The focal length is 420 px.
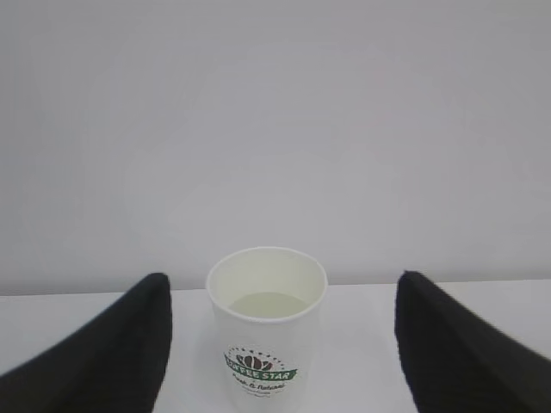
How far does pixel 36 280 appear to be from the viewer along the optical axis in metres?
0.48

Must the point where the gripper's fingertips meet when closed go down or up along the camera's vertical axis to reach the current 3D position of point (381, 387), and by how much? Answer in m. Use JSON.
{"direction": "down", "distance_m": 0.131}

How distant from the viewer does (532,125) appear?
42.6 centimetres

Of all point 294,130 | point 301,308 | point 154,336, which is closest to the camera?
point 154,336

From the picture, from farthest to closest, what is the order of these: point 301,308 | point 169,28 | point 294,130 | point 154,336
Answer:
point 294,130
point 169,28
point 301,308
point 154,336

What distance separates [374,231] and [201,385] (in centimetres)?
24.3

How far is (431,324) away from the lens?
3.73 inches

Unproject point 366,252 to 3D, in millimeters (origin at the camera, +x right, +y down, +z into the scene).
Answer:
(105, 70, 491)

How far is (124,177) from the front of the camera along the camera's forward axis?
42.9 centimetres

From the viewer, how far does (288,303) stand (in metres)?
0.33

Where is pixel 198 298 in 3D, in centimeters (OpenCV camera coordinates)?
(-8.4, 11.6, 46.1)

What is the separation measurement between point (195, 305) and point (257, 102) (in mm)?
222

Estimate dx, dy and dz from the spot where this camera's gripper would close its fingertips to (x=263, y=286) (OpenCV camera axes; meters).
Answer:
(-0.012, 0.044, 0.223)

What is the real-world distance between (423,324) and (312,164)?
33.9 cm

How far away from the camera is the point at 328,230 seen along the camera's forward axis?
0.47 meters

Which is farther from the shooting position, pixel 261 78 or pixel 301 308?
pixel 261 78

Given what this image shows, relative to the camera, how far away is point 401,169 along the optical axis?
44.3 cm

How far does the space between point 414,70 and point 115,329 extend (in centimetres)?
37.2

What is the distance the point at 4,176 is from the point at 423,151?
1.367 feet

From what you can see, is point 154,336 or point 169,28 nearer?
point 154,336

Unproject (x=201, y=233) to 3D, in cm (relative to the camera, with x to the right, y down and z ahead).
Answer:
(-8.2, 4.5, 46.7)

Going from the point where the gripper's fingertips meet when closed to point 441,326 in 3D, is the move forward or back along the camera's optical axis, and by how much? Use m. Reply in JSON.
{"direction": "back", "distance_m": 0.030}

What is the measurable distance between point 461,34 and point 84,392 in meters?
0.41

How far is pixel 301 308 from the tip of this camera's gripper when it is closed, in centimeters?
20.6

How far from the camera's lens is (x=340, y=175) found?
44.1cm

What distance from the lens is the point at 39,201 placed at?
435 millimetres
